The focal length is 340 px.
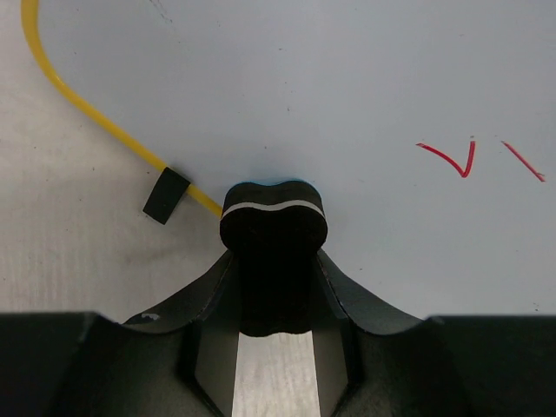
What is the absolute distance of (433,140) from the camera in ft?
0.775

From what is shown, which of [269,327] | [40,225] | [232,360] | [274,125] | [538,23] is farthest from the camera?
[538,23]

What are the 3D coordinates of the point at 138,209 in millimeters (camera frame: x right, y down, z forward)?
(-75, -2, 181)

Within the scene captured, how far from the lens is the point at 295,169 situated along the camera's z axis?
0.205 metres

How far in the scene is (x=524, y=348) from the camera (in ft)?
0.108

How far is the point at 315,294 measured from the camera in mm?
125

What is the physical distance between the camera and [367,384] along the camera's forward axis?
62 mm

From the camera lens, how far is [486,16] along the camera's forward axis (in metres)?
0.267

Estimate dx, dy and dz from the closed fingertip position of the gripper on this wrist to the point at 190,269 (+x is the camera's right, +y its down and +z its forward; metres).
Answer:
(-0.047, 0.013, 0.035)

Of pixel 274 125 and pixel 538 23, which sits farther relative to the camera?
pixel 538 23

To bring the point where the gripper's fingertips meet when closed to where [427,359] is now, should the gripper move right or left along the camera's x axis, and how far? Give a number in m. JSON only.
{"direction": "right", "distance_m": 0.019}

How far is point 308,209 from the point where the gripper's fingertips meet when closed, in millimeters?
34

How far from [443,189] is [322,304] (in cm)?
16.9

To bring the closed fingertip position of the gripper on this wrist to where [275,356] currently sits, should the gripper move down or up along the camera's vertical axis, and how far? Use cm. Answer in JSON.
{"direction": "down", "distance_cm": 6.3}

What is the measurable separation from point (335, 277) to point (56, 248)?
14.3 cm

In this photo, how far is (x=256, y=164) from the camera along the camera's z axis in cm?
19.9

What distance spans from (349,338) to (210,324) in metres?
0.033

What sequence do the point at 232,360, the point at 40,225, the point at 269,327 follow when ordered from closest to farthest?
1. the point at 232,360
2. the point at 269,327
3. the point at 40,225

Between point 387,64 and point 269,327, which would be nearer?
point 269,327

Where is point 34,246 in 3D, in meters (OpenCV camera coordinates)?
(-0.121, 0.016, 0.165)

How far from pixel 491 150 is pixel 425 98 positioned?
65mm

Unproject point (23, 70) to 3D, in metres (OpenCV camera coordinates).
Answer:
(-0.132, -0.074, 0.173)

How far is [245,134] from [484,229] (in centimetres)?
18.1

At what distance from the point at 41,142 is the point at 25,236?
0.048 meters

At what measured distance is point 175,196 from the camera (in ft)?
0.579

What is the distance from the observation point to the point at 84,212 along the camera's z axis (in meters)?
0.173

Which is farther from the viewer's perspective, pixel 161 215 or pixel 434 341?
pixel 161 215
